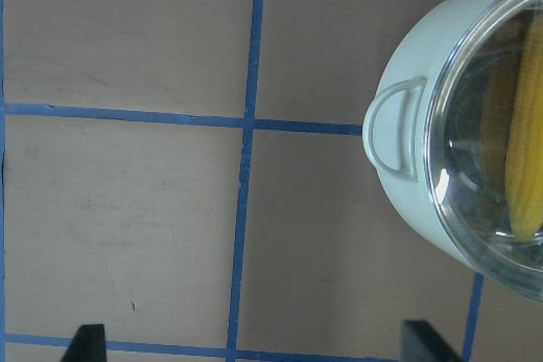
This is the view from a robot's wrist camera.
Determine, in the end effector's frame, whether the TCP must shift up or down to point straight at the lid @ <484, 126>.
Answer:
up
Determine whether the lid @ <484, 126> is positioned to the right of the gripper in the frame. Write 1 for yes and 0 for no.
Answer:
1
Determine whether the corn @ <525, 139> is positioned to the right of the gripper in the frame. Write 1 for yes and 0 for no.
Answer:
1
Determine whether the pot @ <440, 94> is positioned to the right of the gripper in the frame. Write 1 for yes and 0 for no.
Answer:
1
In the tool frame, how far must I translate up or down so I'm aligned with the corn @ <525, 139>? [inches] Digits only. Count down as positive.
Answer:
-2.0
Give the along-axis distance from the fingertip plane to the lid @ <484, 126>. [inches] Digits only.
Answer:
10.7
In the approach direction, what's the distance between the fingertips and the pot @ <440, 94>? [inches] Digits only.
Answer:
6.6
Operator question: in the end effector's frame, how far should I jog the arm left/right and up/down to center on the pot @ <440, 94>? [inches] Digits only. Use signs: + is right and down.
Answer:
5.4, -3.3
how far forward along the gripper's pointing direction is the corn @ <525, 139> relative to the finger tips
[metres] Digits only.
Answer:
0.224
